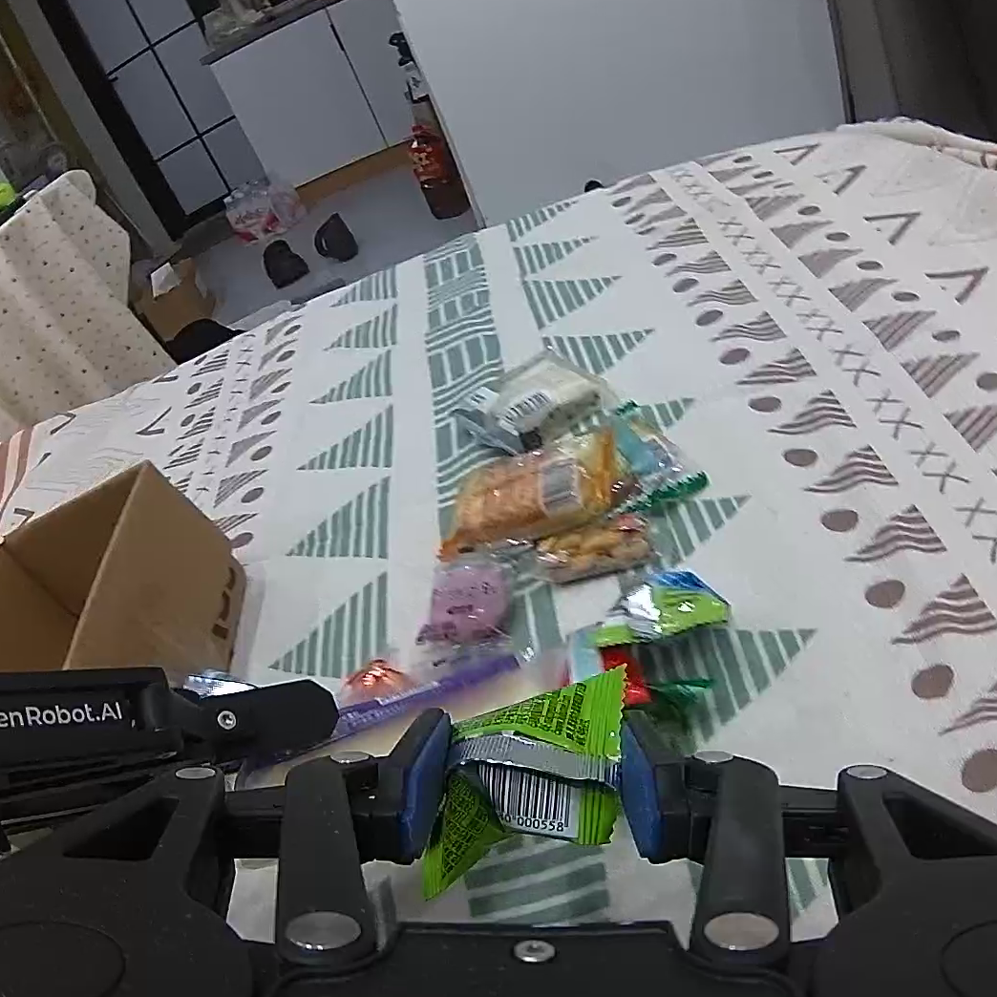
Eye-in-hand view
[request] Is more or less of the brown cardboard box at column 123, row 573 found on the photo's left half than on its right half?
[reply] More
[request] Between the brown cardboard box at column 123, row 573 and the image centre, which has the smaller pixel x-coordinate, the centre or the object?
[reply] The object
